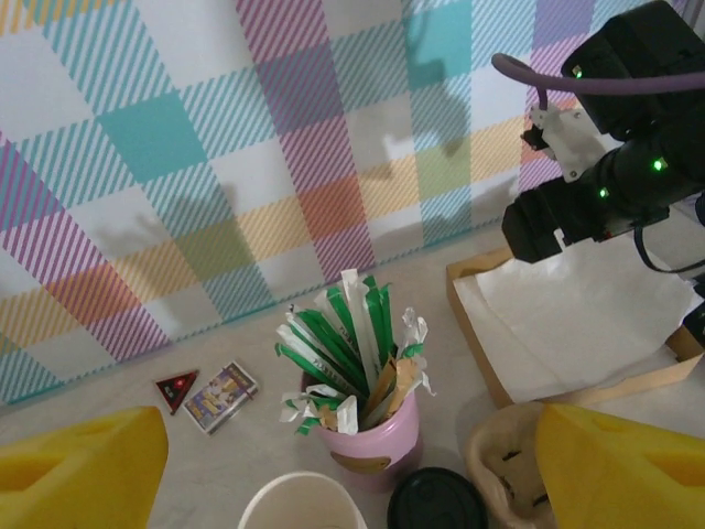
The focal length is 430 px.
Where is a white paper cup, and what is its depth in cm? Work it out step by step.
Location: (303, 505)
Edges: (250, 500), (353, 500)
Apparent span = 353 - 250 = 103 px
Real span ~ 7.5 cm
Distance from the camera = focal length * real span / apparent span = 430 * 7.5 / 103 = 31.3 cm
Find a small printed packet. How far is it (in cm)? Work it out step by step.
Location: (220, 395)
Edges: (193, 421), (248, 373)
Apparent span = sqrt((248 - 193)**2 + (421 - 373)**2) = 73 px
Real span ~ 9.0 cm
Distance from the camera = focal length * real span / apparent span = 430 * 9.0 / 73 = 53.0 cm
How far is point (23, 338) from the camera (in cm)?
59.4
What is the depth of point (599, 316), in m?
0.52
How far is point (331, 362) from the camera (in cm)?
41.9
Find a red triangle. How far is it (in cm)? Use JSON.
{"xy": [177, 386], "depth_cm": 59.9}
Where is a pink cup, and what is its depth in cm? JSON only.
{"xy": [369, 441], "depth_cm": 36.4}
